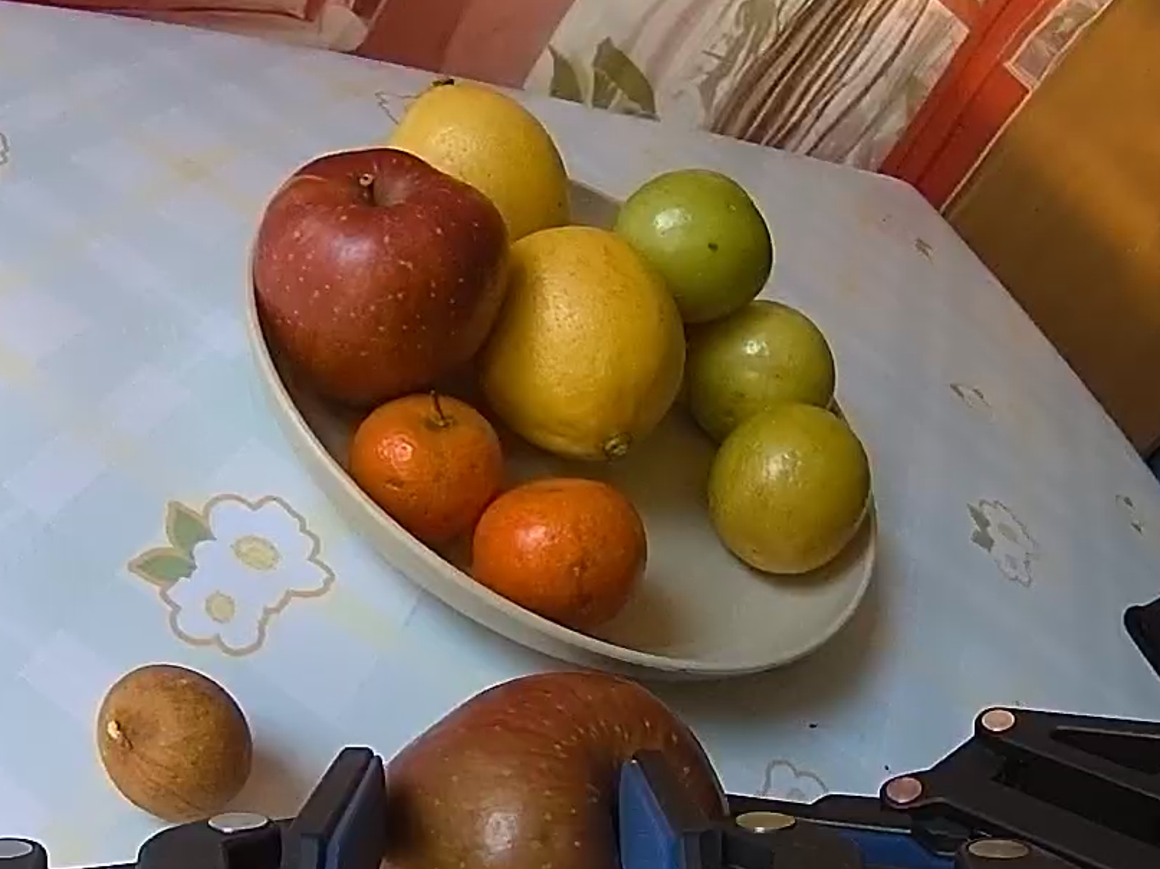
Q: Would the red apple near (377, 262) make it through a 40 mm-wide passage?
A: no
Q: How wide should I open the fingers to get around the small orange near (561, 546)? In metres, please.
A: 0.037
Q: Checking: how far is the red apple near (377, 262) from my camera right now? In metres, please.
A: 0.231
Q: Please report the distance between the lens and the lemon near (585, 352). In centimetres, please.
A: 25.9
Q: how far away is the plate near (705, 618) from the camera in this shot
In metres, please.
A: 0.284
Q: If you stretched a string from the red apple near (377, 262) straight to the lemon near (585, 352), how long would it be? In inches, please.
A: 2.3
